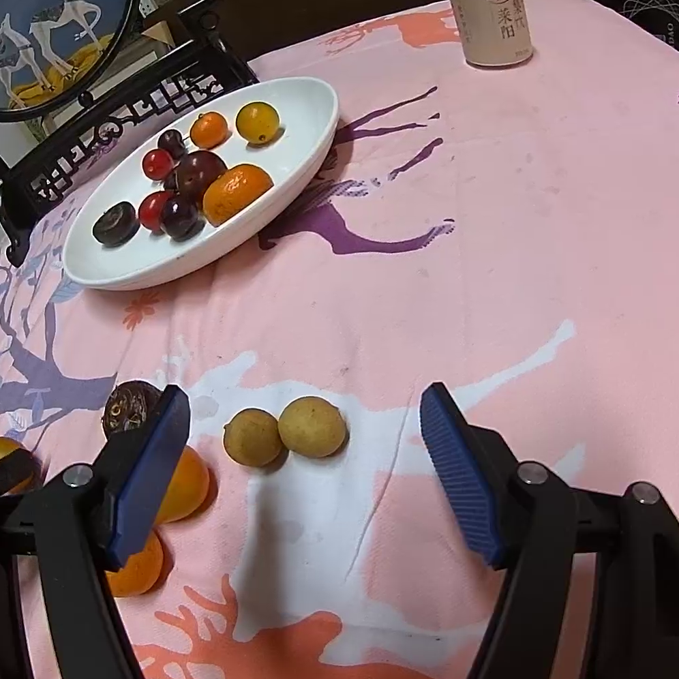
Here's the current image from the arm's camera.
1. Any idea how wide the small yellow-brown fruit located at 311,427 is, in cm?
2.6 cm.
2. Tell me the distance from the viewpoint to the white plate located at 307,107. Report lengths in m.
0.326 m.
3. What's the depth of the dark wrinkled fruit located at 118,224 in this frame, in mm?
314 mm.
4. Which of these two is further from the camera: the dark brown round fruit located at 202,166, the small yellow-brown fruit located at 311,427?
The dark brown round fruit.
